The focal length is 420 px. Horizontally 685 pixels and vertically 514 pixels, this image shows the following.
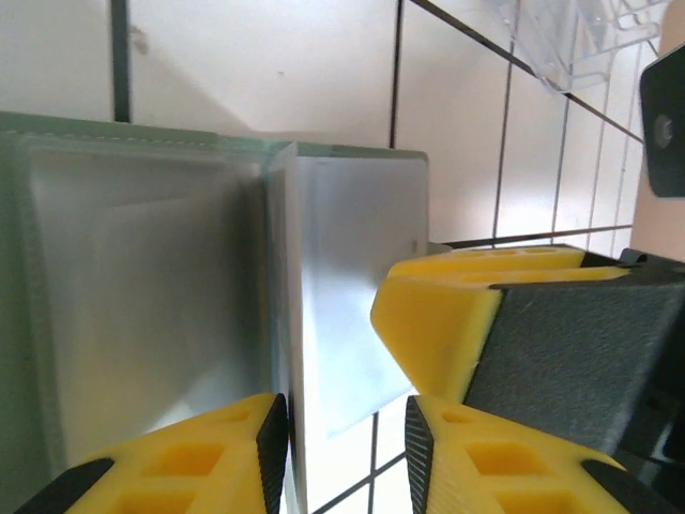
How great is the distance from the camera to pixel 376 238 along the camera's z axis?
14.8 cm

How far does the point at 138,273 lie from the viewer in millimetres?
100

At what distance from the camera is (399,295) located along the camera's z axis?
0.117 m

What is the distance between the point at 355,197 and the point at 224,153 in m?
0.045

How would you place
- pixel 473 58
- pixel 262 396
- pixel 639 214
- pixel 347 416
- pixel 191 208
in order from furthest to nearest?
pixel 639 214 → pixel 473 58 → pixel 347 416 → pixel 191 208 → pixel 262 396

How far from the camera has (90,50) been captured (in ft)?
0.292

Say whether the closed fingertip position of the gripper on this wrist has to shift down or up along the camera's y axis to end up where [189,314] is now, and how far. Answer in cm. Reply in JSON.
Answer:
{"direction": "up", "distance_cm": 2.0}

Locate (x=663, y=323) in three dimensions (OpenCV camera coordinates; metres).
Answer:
(0.066, 0.013, 0.085)

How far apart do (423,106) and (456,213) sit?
5.7 centimetres

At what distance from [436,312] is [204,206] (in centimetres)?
6.6

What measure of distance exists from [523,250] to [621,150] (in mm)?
375

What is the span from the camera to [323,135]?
13.9cm

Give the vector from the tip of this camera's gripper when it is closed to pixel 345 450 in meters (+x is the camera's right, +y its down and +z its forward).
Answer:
(0.000, 0.043, 0.077)

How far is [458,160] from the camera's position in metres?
0.203

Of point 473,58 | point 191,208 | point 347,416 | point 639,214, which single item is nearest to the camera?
point 191,208

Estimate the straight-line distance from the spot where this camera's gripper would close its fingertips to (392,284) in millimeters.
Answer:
41

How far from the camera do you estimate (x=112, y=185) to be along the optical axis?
0.314ft

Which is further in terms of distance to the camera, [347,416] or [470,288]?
[347,416]

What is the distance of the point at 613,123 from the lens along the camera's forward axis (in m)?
0.397

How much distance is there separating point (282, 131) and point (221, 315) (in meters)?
0.057

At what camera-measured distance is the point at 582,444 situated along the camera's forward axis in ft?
0.303

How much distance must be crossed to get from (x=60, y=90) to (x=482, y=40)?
0.187 meters

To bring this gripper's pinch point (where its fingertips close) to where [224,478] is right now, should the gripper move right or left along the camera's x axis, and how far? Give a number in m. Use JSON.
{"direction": "left", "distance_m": 0.018}

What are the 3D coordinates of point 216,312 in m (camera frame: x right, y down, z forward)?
(-0.034, 0.014, 0.115)

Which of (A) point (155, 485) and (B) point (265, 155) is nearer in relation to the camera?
(A) point (155, 485)

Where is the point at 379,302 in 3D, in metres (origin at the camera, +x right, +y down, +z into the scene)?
(0.011, 0.013, 0.125)
